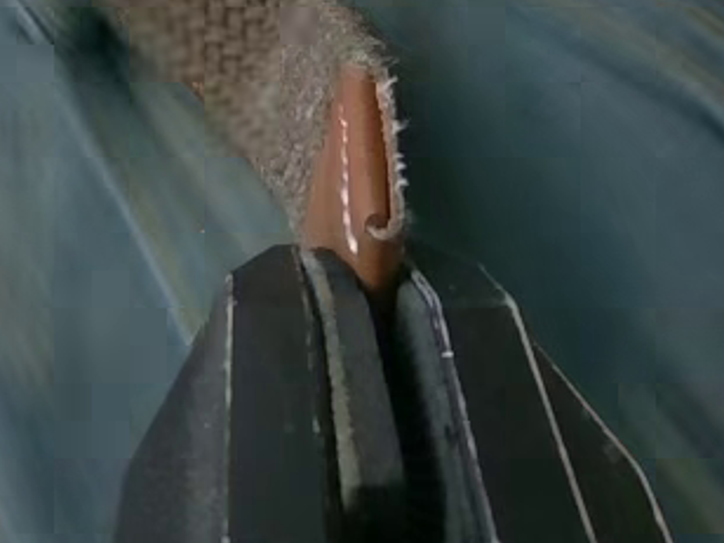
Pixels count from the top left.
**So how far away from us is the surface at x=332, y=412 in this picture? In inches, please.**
I'd estimate 2.6in.

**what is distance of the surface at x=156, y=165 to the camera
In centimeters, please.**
16.9cm, roughly.

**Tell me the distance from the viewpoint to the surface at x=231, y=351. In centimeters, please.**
That's 6.9cm.

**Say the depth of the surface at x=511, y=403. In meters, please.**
0.066m, roughly.

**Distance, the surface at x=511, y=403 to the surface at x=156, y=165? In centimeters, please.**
I get 11.7cm.

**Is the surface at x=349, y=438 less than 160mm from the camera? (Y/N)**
Y

